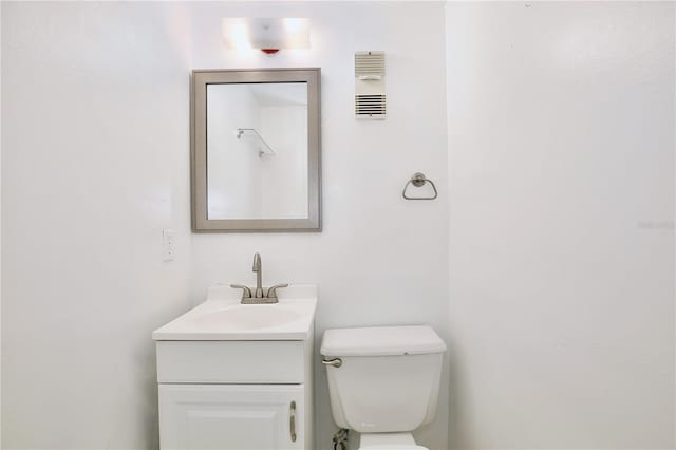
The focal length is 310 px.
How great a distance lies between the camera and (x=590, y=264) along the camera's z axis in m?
0.65

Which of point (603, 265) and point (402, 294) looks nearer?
point (603, 265)

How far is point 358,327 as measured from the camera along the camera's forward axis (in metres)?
1.42

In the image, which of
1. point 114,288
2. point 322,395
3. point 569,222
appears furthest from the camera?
point 322,395

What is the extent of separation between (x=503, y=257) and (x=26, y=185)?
126 centimetres

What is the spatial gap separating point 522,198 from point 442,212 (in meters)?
0.56

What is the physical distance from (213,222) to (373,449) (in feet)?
3.66

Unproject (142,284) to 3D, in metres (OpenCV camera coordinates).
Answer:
(-0.66, 0.20, 1.05)

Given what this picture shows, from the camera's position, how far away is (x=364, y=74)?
142cm

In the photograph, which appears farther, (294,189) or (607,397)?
(294,189)

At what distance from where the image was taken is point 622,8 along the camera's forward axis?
587 mm

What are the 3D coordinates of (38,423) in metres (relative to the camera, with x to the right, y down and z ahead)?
(-0.67, 0.44, 0.69)

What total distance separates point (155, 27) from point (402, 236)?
1297 mm

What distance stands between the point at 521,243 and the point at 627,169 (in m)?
0.36

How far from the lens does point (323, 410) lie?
144 cm

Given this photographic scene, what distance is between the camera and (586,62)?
2.18 ft

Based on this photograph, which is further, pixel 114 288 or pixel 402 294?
pixel 402 294

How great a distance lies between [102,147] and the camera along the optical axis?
2.86 ft

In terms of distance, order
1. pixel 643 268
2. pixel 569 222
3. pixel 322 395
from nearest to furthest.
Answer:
1. pixel 643 268
2. pixel 569 222
3. pixel 322 395

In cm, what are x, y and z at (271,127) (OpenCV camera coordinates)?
(-31, -46, 146)

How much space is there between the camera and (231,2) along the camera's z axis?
146 centimetres

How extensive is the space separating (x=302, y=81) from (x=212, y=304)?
1.10m

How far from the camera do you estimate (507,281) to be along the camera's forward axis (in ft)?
3.14
